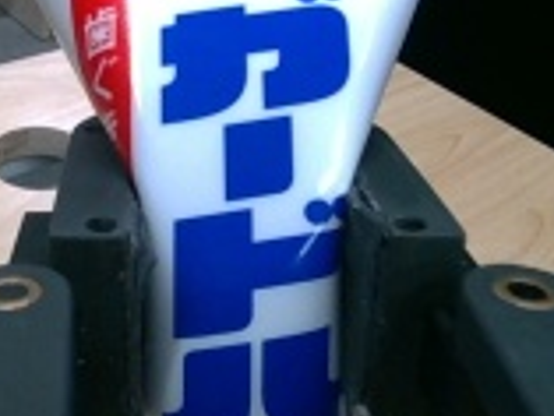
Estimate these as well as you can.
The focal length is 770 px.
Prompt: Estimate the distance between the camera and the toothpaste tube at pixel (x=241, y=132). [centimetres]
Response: 8.2 centimetres

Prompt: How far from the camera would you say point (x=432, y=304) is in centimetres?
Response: 8.2 centimetres

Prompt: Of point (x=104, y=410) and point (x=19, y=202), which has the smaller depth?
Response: point (x=104, y=410)

